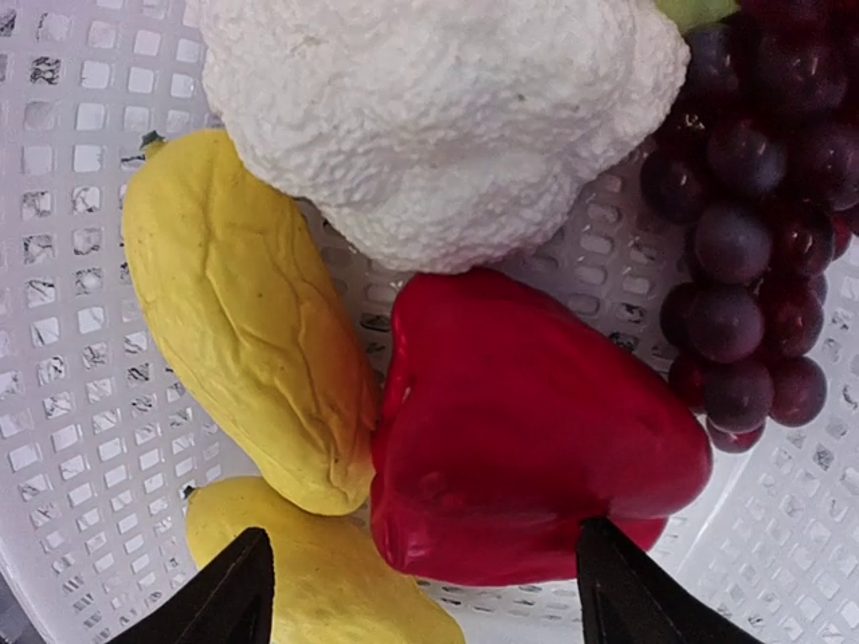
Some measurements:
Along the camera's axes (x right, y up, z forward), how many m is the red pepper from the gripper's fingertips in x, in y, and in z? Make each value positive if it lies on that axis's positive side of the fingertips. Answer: (0.020, 0.030, -0.004)
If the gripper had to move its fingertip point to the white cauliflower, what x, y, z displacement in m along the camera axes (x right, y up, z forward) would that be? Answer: (0.003, 0.081, -0.027)
